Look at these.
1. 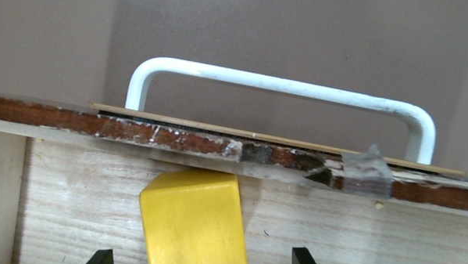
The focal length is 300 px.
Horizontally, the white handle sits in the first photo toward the right.
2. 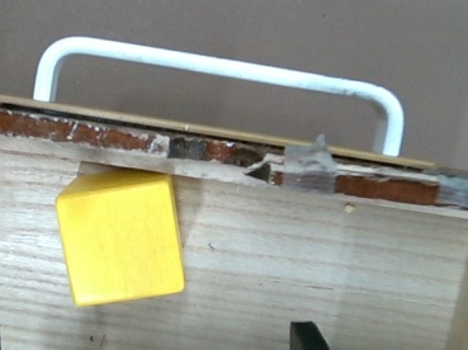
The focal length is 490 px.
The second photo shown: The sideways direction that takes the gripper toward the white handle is left.
